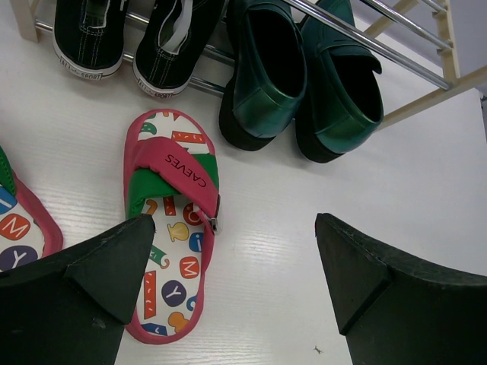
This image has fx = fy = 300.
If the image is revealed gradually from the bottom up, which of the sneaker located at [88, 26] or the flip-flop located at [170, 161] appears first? The flip-flop
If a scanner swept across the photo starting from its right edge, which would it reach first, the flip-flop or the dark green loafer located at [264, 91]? The dark green loafer
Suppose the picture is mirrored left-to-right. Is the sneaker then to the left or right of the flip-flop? Right
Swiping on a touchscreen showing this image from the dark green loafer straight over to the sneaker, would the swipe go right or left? Left
